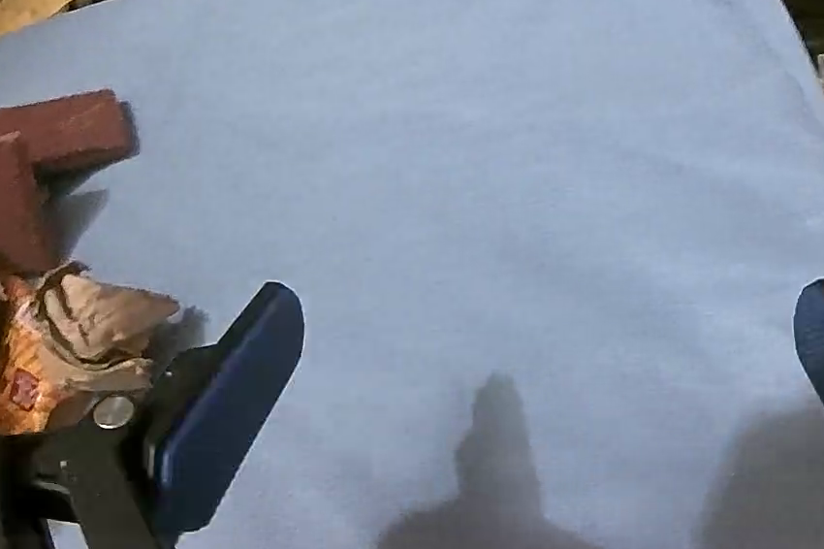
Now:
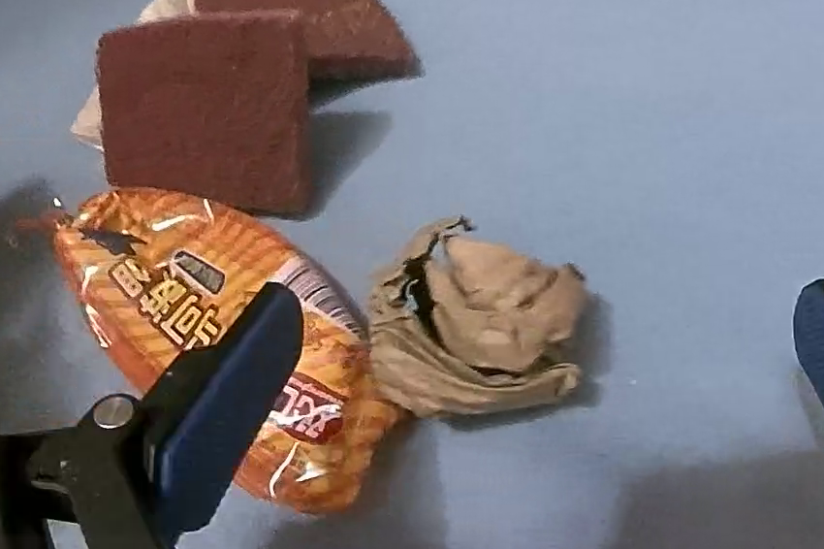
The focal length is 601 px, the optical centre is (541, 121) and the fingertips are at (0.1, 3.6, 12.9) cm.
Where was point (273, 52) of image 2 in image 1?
[5, 166]
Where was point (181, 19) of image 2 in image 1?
out of view
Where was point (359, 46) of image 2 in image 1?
[86, 141]
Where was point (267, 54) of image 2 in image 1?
[2, 168]
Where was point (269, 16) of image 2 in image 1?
[5, 138]
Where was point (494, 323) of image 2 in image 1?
[74, 329]
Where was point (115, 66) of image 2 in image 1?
out of view
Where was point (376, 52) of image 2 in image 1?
[98, 143]
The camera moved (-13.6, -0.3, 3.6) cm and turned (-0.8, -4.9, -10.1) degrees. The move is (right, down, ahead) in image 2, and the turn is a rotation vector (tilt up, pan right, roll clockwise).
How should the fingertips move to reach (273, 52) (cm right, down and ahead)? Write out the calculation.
Match in image 1: (5, 166)
Lens distortion: too large to triangulate
Depth ≈ 16.6 cm
Right of the camera ≈ -8.0 cm
Down from the camera ≈ -2.0 cm
Offset = (right, down, depth) - fingertips = (-8.0, -2.0, 16.6) - (0.1, 3.6, 12.9) = (-8.1, -5.6, 3.7) cm
Would closing now pinch that exact spot? no
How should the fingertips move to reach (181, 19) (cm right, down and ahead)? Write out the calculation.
Match in image 1: out of view, so can't triangulate
Depth ≈ 16.7 cm
Right of the camera ≈ -11.7 cm
Down from the camera ≈ -3.3 cm
Offset = (right, down, depth) - fingertips = (-11.7, -3.3, 16.7) - (0.1, 3.6, 12.9) = (-11.8, -6.9, 3.8) cm
Would closing now pinch that exact spot? no
